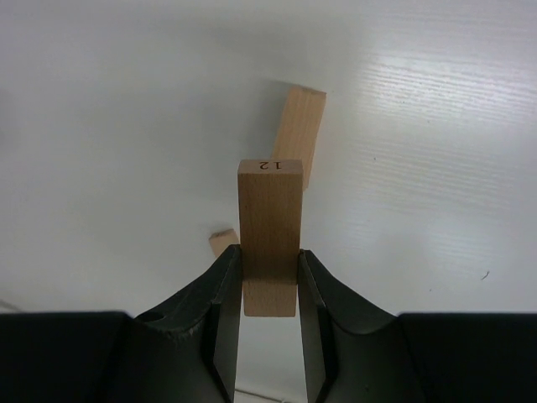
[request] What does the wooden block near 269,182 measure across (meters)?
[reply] Best guess: 0.024 meters.
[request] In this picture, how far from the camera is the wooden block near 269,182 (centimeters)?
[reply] Close to 12.6 centimeters.
